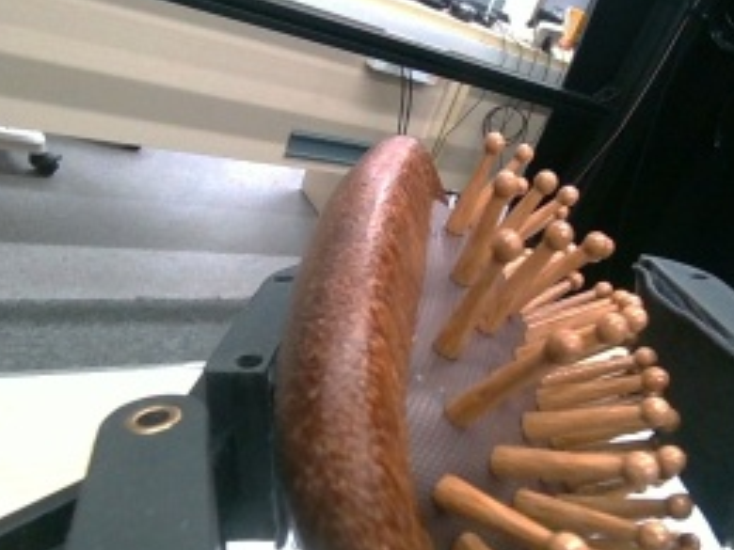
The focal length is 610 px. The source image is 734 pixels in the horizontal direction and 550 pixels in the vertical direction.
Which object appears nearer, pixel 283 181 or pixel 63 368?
pixel 63 368

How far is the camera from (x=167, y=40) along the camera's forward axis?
3.733 feet

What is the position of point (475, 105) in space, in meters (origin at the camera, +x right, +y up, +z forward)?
(0.271, 0.420, 1.492)

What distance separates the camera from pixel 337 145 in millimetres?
1418

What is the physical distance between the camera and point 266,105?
1.294 metres

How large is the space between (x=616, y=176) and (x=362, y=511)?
137.3 cm

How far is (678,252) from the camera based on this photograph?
134.5cm

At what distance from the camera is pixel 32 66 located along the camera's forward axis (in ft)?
3.572

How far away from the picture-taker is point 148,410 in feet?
0.260

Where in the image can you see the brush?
(359, 399)

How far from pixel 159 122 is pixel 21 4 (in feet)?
0.957

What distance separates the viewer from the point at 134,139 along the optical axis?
4.053 feet

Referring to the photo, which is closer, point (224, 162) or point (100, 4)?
point (100, 4)

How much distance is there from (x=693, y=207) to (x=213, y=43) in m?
1.071

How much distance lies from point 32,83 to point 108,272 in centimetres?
43.5

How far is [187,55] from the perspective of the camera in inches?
46.01

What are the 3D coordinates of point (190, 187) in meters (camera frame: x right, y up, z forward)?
(-0.513, 0.258, 1.838)
